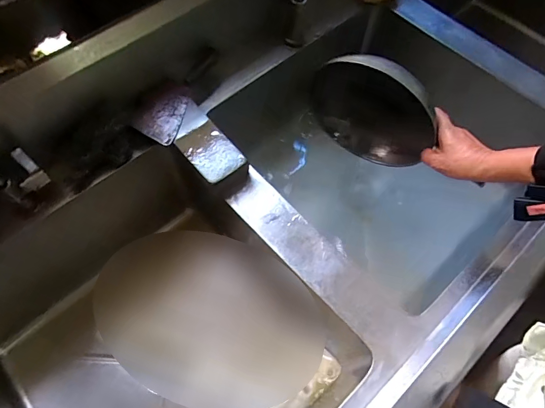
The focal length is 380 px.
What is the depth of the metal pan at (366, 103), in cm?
67.2
